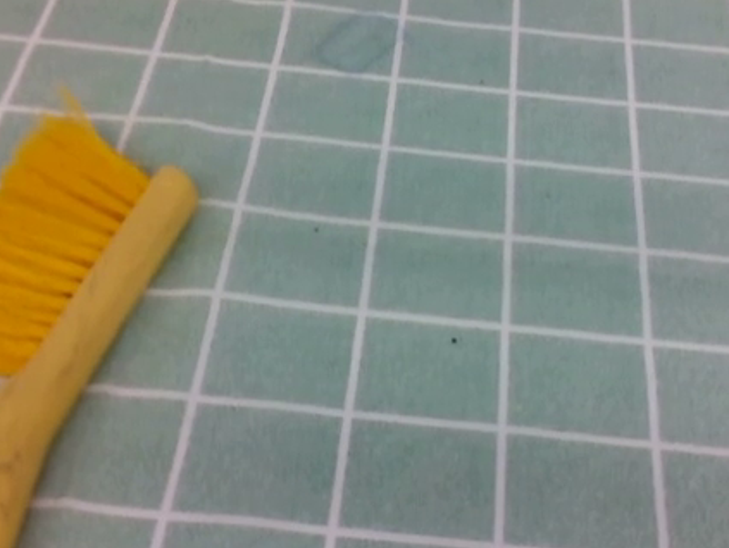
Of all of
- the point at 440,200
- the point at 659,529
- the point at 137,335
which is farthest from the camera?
the point at 440,200

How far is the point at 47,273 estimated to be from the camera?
0.340m

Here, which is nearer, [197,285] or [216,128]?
[197,285]

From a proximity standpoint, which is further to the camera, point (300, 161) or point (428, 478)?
point (300, 161)

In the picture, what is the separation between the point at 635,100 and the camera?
0.424m

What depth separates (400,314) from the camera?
35.1 centimetres

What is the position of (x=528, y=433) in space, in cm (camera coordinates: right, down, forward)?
(5.1, 5.0, 32.4)

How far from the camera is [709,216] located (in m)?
0.385

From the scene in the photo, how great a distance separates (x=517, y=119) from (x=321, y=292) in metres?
0.117

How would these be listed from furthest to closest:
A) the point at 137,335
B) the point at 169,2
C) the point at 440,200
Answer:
1. the point at 169,2
2. the point at 440,200
3. the point at 137,335

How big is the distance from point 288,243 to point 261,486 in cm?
9.6

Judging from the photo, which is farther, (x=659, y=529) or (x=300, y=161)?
(x=300, y=161)

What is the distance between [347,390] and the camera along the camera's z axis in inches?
13.06

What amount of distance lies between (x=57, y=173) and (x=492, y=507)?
0.607 feet

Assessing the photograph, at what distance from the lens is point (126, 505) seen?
30.4 centimetres

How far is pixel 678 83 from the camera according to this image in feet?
1.419

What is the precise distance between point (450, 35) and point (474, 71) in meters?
0.025

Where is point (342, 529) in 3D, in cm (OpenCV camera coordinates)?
(-0.7, 7.4, 30.1)

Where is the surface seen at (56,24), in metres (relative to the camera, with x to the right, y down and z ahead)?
(-0.125, -0.101, 0.442)

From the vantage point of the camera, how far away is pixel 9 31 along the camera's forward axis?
1.438ft

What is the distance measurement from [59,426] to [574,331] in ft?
0.547

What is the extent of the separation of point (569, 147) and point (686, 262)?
0.222ft

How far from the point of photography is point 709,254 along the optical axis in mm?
373
